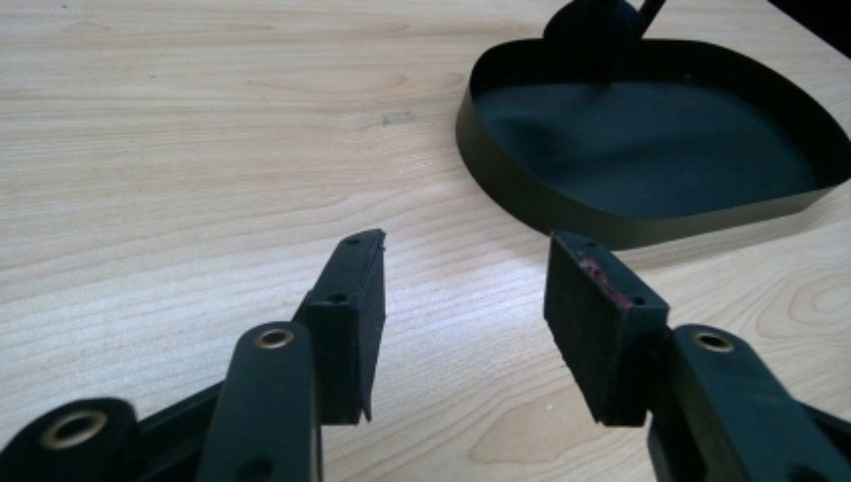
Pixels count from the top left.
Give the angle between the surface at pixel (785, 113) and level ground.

89 deg

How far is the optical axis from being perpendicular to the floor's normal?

52 deg

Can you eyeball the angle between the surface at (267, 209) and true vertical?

90 deg

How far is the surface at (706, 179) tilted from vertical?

89 deg

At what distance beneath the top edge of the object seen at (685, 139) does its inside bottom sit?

0.026 m

